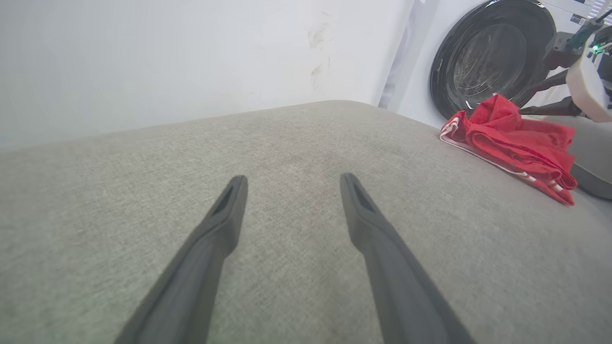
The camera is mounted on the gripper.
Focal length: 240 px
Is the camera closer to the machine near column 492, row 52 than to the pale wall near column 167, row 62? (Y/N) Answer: N
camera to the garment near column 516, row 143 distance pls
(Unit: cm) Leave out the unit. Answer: 31.6
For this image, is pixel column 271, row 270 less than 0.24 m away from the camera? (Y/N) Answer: Y
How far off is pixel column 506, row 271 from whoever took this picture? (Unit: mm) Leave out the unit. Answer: 153
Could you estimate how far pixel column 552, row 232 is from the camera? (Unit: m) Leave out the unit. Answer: 0.212
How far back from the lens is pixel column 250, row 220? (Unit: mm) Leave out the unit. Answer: 148
